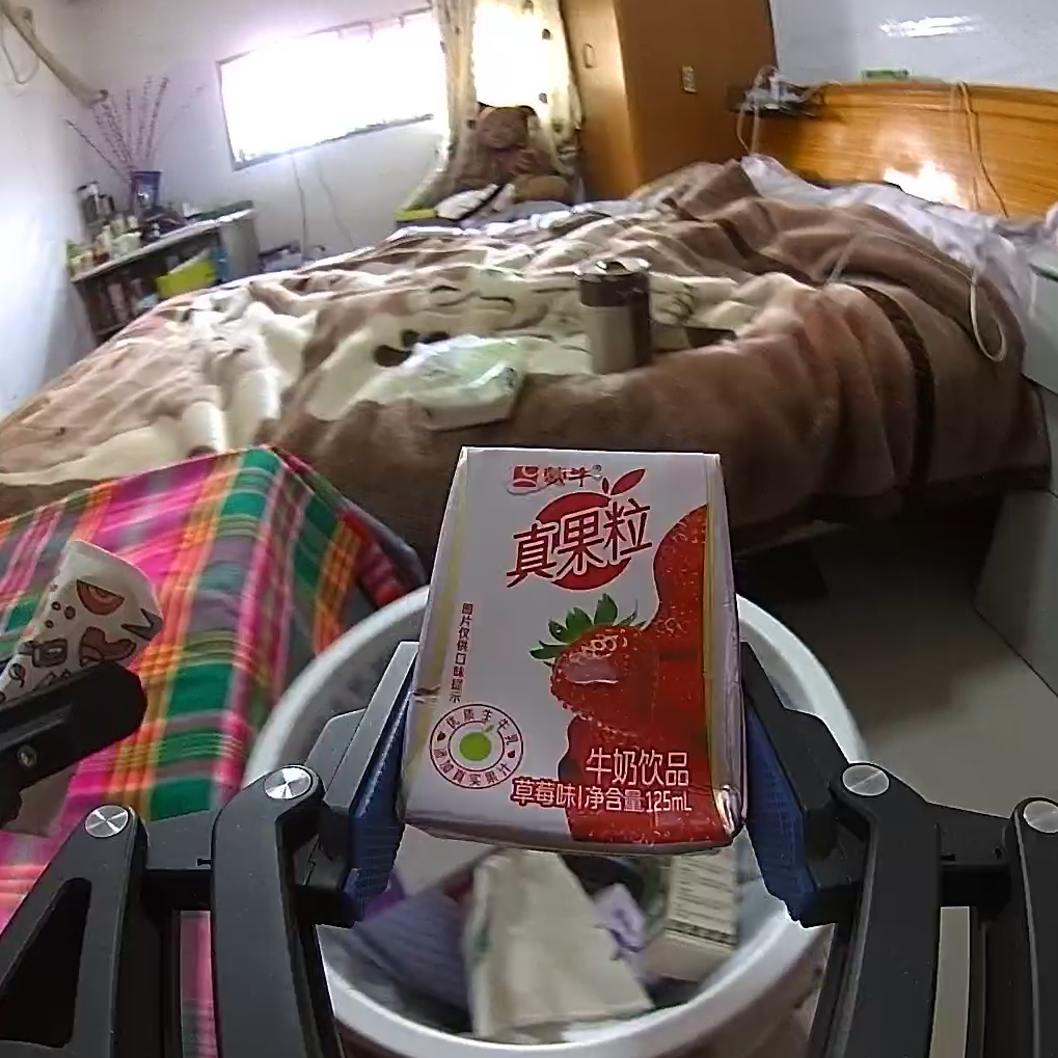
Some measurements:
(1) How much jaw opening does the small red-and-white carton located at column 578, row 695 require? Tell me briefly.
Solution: Close to 5.1 centimeters.
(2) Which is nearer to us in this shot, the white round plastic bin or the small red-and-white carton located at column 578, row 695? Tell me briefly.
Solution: Looks like the small red-and-white carton.
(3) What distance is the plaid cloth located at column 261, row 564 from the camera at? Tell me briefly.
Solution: Somewhere near 38.0 centimeters.
